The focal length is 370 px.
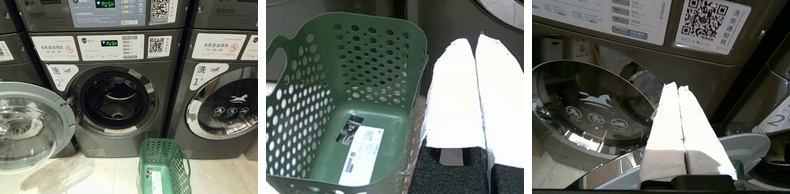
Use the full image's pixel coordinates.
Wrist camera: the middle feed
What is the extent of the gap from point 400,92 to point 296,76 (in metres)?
0.273

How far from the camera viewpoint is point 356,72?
3.112 ft

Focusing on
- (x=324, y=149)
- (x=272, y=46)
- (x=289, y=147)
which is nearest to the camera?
(x=272, y=46)

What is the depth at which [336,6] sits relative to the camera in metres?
0.850

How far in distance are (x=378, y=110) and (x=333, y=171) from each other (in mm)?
194

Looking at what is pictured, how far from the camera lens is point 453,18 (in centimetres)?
80.0

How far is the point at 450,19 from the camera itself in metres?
0.805

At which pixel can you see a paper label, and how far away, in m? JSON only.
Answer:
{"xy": [363, 153], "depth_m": 0.953}

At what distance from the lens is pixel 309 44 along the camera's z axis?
32.77 inches

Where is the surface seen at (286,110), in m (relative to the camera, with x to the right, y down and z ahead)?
(-0.213, 0.024, 0.781)

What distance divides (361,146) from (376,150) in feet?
0.125

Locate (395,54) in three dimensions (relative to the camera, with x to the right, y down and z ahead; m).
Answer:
(0.003, -0.104, 0.878)

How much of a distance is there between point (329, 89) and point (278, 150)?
0.793 feet

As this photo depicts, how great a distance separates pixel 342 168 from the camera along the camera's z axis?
3.054ft

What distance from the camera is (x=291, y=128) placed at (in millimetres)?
812

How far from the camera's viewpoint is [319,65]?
0.893m

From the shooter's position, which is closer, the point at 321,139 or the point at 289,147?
the point at 289,147
